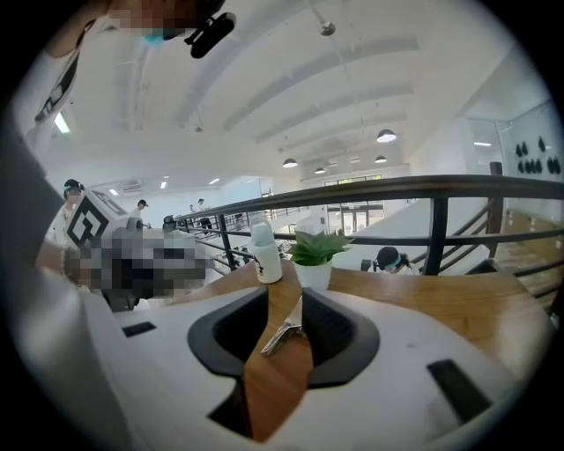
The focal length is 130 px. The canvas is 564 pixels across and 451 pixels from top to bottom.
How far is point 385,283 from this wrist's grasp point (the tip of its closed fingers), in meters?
0.375

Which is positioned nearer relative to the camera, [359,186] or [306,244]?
[306,244]

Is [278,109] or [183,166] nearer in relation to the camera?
[278,109]

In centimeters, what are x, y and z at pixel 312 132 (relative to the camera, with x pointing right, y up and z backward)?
(115.3, 338.4, -437.9)

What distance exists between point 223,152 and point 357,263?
5363 mm

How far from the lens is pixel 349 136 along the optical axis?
14.398 feet

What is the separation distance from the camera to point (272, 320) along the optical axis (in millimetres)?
267

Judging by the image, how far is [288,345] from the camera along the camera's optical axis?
0.197 metres

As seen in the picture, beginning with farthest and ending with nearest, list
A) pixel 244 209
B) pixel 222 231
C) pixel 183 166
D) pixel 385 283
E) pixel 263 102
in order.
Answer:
pixel 183 166 → pixel 263 102 → pixel 222 231 → pixel 244 209 → pixel 385 283

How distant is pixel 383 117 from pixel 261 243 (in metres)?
5.456

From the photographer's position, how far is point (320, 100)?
2.862m

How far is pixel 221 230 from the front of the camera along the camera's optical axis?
1.216 metres

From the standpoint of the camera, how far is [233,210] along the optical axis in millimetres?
974

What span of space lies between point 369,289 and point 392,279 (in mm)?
87

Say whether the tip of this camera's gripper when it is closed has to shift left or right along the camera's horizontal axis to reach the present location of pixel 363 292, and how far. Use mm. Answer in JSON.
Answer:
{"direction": "right", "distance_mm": 222}

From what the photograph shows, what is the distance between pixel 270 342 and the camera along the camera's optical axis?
0.207m

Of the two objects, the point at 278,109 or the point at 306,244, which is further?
the point at 278,109

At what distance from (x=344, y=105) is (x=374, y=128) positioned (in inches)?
64.17

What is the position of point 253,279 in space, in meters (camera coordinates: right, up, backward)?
(-0.102, -0.206, -0.453)

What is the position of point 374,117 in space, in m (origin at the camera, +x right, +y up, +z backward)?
(2.983, 3.398, -3.109)

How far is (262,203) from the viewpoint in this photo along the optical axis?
0.769 meters

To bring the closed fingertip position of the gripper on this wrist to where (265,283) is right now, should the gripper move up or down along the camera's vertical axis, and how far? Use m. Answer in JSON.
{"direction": "down", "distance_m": 0.146}

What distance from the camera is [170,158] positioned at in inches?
142.92

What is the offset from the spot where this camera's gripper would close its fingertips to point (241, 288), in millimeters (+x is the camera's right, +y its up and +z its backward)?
(-128, -166, -300)

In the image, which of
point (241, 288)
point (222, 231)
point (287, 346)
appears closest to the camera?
point (287, 346)

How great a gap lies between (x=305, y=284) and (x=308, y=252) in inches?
3.80

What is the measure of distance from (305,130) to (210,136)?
335.5cm
